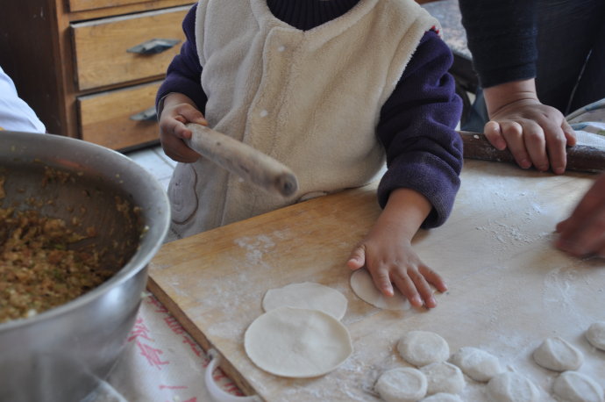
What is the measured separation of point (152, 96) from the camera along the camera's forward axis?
2346 mm

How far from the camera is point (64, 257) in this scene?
677 mm

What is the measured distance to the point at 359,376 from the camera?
656mm

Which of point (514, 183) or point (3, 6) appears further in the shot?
point (3, 6)

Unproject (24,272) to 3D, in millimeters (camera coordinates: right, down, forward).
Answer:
(-285, 74, 625)

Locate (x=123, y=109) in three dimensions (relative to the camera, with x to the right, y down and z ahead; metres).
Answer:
(-0.68, -0.35, 2.30)

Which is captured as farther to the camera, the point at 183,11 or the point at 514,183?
the point at 183,11

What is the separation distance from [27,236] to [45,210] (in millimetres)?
39

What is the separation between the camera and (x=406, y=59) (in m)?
0.96

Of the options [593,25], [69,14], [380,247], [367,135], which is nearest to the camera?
[380,247]

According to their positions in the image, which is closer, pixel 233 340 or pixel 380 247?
pixel 233 340

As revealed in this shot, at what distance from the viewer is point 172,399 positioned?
2.06 feet

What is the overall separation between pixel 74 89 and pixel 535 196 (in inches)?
65.9

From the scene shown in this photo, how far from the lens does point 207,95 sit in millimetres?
1121

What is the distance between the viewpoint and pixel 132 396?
63 centimetres

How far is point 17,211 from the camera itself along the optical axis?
28.6 inches

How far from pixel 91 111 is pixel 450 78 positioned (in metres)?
1.56

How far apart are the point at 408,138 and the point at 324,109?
153 mm

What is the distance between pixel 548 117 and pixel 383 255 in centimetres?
58

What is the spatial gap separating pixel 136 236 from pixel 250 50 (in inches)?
19.3

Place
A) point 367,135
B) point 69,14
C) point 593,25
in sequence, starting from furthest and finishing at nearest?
point 69,14 → point 593,25 → point 367,135

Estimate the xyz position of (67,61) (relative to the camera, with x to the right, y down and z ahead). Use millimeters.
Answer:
(-804, -480, 2082)

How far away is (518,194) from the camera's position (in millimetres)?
1070
